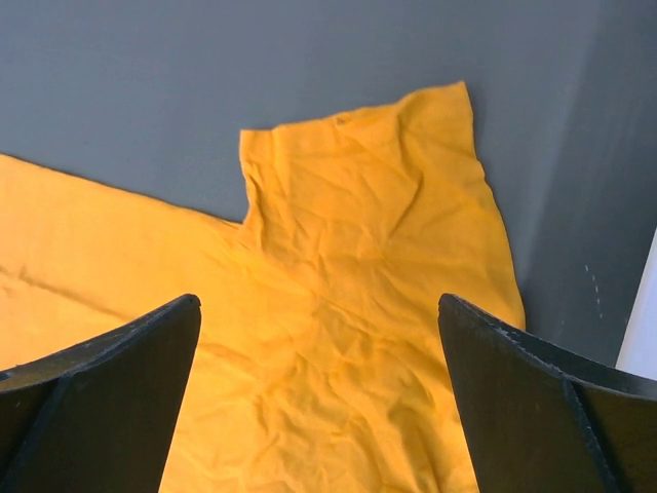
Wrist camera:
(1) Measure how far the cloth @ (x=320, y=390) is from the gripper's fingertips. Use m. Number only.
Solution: 0.134
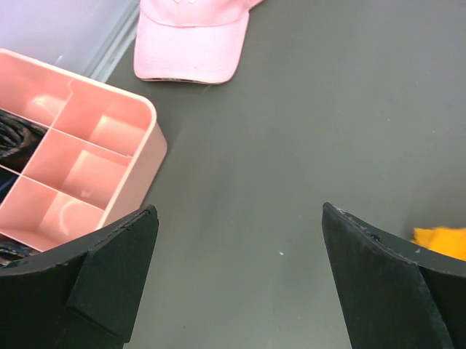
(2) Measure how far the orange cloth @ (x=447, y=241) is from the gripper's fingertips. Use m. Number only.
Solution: 0.292
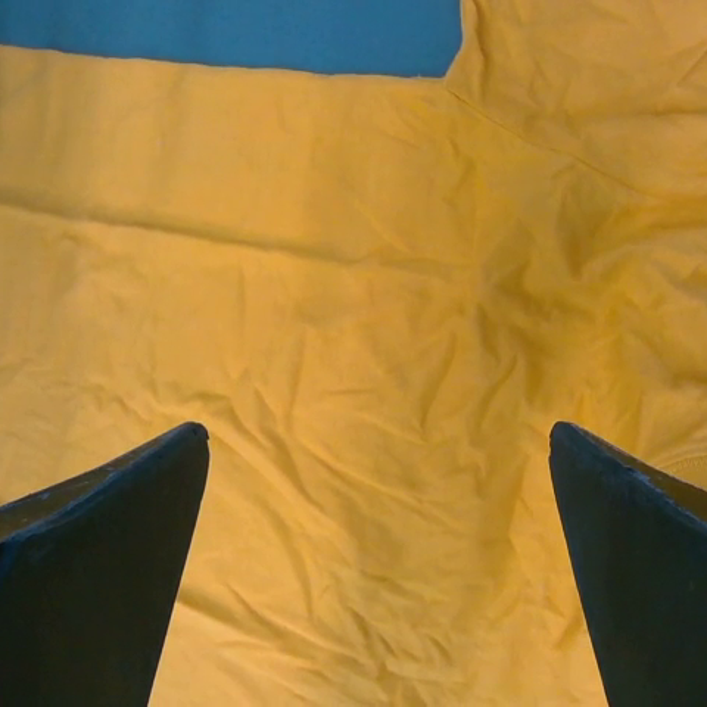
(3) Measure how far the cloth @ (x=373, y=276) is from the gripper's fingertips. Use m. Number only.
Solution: 0.166
